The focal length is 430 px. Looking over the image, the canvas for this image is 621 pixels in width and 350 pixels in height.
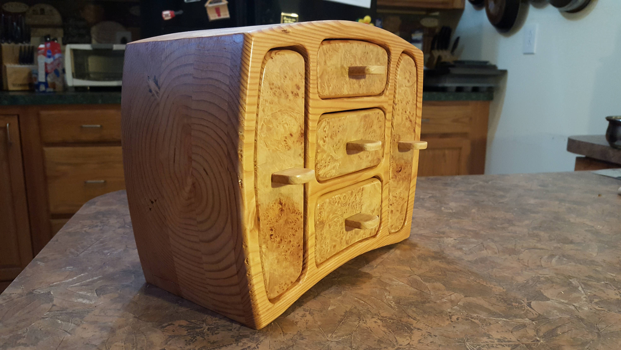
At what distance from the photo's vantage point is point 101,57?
2154mm

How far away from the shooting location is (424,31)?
9.89ft

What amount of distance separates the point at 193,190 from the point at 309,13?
202 cm

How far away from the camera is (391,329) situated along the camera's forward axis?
0.47 meters

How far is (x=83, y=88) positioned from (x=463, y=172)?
214 cm

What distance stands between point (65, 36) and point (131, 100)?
245cm

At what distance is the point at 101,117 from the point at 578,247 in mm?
1931

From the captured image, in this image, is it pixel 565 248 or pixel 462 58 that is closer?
pixel 565 248

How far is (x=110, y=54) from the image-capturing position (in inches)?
85.0

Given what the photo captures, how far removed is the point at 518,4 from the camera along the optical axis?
6.79 ft

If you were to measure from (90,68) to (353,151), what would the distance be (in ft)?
6.52

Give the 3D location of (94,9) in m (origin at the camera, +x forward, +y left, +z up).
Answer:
(2.54, 1.27, 0.98)

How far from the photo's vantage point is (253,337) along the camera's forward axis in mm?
462

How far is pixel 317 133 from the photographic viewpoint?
0.55m

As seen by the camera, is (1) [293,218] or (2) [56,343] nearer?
(2) [56,343]

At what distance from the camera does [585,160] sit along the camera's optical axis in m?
1.47

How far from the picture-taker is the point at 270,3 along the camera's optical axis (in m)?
2.14

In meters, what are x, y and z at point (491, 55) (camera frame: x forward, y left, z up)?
(2.41, -1.01, 0.67)

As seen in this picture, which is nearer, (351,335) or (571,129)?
(351,335)

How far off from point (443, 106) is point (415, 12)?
968mm

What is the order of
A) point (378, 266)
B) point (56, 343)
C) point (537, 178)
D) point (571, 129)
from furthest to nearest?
point (571, 129)
point (537, 178)
point (378, 266)
point (56, 343)

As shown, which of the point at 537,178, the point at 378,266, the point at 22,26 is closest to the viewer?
the point at 378,266

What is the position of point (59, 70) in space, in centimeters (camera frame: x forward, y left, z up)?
(225, 131, 55)
